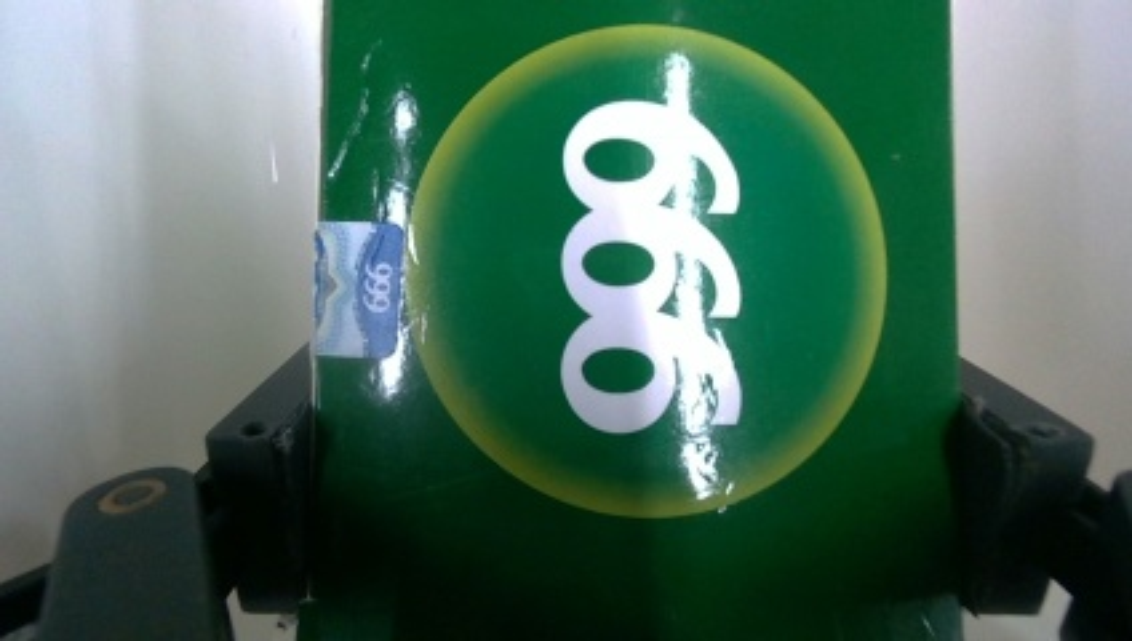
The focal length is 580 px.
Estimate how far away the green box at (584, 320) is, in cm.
7.3
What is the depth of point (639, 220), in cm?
7.2
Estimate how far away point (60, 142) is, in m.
0.16
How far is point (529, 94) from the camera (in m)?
0.07
